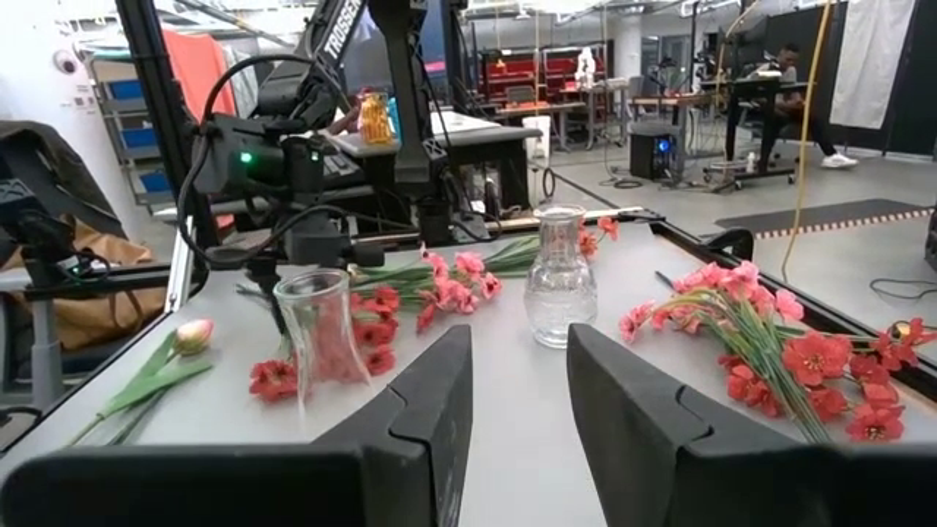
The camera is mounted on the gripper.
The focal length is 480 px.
For the red flower near (x=876, y=425) to come early in a sideways sweep across the picture, which side should the sweep start on, right or left?
Right
If you removed whichever of the red blossom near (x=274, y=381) or the red flower near (x=876, y=425) is further right in the image, which would remain?
The red blossom
When the gripper slides sideways to push the red blossom, which side of the gripper trails, right or left, from the camera's view?
Right
